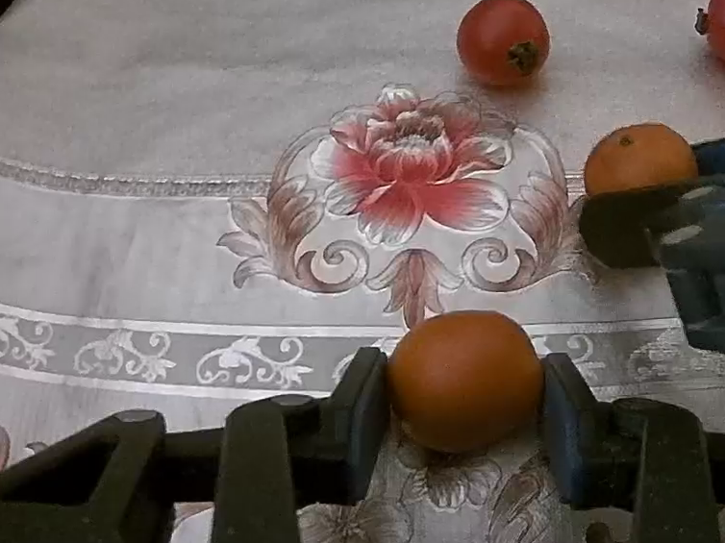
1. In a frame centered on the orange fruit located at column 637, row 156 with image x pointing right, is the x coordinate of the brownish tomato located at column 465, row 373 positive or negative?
negative
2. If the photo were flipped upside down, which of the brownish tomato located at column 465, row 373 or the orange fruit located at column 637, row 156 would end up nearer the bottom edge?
the orange fruit
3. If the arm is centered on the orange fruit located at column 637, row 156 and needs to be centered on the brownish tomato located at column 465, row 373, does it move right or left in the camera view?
left
